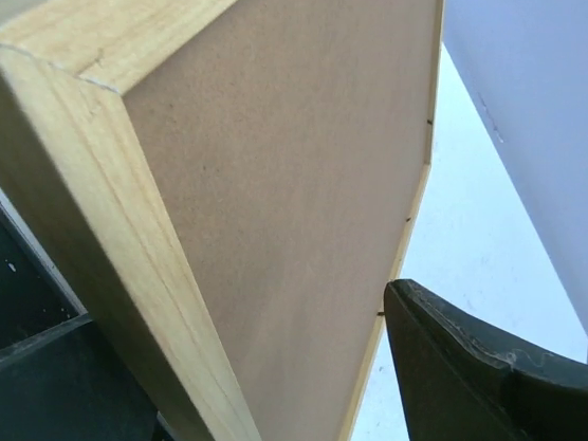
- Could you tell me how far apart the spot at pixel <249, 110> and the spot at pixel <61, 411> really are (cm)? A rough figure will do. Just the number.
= 8
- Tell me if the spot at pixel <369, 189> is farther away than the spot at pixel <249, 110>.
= Yes
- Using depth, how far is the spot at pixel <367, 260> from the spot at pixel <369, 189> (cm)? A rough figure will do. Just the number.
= 6
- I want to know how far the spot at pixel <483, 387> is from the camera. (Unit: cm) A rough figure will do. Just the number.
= 8
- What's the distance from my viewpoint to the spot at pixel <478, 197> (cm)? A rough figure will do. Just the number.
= 66
